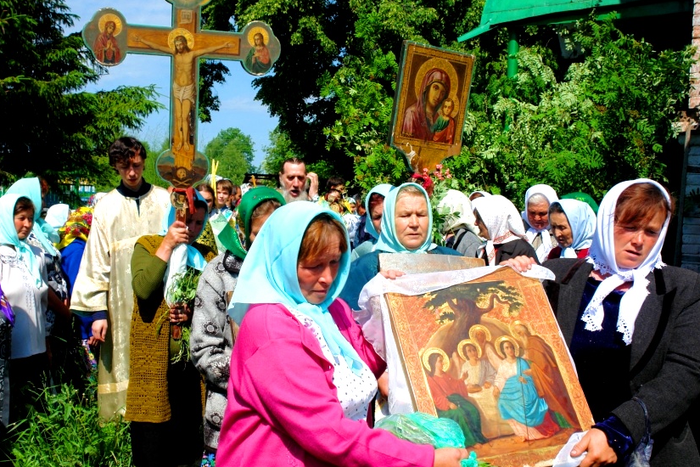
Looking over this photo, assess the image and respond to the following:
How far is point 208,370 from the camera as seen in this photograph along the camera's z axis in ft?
10.8

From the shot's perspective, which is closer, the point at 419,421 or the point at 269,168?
the point at 419,421

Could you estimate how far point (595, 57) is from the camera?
888 centimetres

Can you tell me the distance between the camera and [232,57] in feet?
16.7

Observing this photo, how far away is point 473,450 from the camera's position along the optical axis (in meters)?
2.41

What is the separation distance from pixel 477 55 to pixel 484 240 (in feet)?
38.4

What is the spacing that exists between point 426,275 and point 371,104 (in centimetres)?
603

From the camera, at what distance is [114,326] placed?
465 centimetres

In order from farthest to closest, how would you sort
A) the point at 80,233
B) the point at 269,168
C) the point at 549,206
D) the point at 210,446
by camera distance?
the point at 269,168 > the point at 80,233 > the point at 549,206 > the point at 210,446

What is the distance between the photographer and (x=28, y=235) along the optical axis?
527 cm

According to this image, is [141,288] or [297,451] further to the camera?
[141,288]

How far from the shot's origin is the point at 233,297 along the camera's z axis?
2270mm

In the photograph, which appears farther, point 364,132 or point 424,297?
point 364,132

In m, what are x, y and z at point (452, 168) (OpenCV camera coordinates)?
(1.21, -0.77, 8.30)

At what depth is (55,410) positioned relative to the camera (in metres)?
5.04

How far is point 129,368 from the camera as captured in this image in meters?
4.34

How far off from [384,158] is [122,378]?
410 cm

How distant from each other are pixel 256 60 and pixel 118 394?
8.53 ft

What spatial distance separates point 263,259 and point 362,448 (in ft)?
2.21

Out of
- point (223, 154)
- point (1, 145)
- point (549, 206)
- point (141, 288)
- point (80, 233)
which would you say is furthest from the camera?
point (223, 154)

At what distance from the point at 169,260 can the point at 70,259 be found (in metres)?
3.17

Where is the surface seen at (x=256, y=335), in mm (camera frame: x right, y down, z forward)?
(-284, 310, 2101)

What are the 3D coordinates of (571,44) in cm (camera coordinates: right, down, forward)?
(380, -325, 1213)
